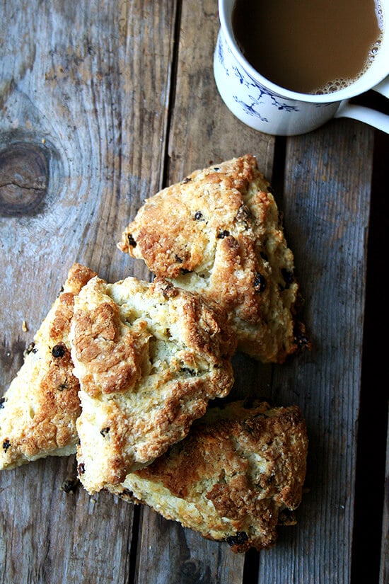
Please work out how wide the golden brown scone at (143, 372) is.
Approximately 7.6cm

